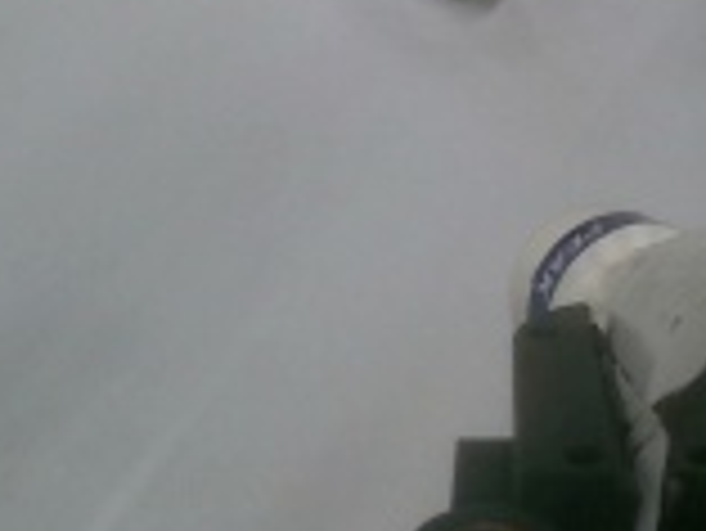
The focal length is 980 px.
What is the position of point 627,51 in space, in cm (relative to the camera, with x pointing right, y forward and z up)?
(10.2, 35.7, 7.9)

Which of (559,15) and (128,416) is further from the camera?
(559,15)

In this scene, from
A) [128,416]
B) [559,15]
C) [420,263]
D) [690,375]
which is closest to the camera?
[690,375]

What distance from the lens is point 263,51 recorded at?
0.34 metres

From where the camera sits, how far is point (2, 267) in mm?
301

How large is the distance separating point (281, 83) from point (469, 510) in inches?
10.82

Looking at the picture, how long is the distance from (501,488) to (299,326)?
0.22 m

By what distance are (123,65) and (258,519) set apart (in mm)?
153

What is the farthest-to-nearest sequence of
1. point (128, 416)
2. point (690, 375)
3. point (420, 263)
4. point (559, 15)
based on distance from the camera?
1. point (559, 15)
2. point (420, 263)
3. point (128, 416)
4. point (690, 375)

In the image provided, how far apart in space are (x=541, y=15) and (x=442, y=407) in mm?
155

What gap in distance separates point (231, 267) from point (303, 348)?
0.03 meters

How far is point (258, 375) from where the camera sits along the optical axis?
0.29 meters

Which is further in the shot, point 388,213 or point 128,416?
point 388,213

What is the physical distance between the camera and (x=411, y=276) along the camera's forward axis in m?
0.31

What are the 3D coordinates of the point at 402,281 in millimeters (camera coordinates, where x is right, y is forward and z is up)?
(16, 310, -5)

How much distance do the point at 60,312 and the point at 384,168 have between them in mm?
108

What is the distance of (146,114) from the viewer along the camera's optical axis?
0.33 meters

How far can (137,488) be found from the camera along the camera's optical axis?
27.8 centimetres

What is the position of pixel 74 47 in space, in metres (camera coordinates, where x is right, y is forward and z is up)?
(-0.087, 0.334, 0.069)

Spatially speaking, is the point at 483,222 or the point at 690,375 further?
the point at 483,222

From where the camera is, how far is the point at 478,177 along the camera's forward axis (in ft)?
1.08

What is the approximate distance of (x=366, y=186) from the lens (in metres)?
0.32

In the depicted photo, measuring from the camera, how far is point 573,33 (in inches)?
14.06
